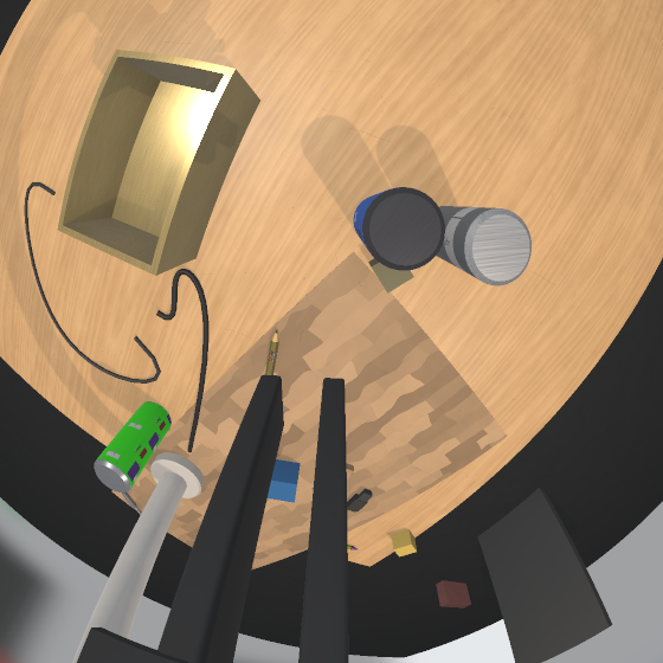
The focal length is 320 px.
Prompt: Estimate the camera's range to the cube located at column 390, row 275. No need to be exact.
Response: 30 cm.

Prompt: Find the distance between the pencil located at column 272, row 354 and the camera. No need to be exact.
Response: 36 cm.

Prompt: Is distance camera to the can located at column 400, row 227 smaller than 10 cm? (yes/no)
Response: No.

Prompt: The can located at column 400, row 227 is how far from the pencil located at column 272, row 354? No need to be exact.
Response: 22 cm.

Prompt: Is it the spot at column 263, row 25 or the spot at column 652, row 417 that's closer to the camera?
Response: The spot at column 263, row 25.

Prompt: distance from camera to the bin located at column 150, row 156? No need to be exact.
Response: 28 cm.

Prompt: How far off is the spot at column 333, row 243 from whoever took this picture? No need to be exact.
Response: 32 cm.

